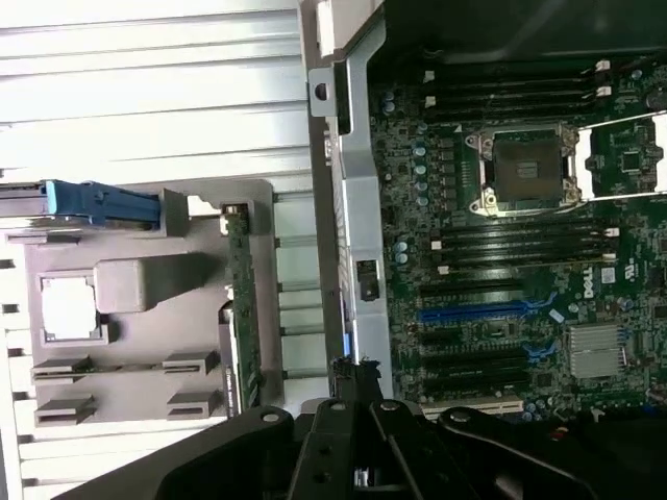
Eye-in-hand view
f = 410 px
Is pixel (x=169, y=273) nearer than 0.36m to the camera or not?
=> Yes.
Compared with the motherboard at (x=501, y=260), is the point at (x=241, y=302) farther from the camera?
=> No.
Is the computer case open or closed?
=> open
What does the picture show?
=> A black gripper reaches in over an open computer with a green Dell circuit board on the right, beside a grey tray holding computer parts on the left.
